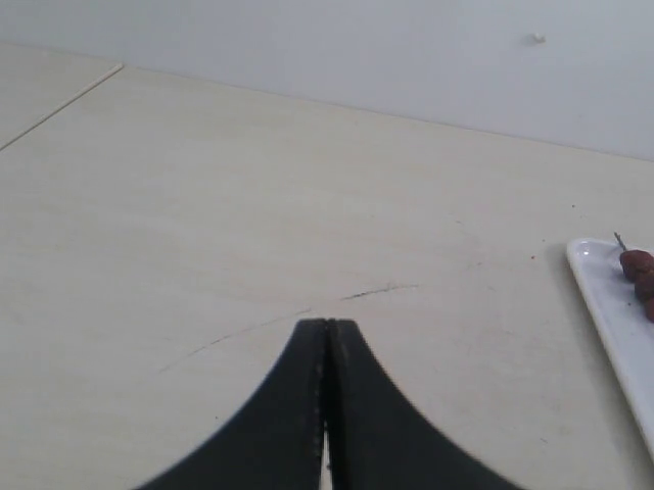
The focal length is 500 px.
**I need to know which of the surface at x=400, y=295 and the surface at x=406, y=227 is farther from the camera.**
the surface at x=406, y=227

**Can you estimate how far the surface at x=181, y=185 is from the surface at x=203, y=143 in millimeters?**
roughly 89 mm

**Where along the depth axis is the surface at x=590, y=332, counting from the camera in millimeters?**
roughly 384 mm

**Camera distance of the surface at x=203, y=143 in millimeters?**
roughly 543 mm

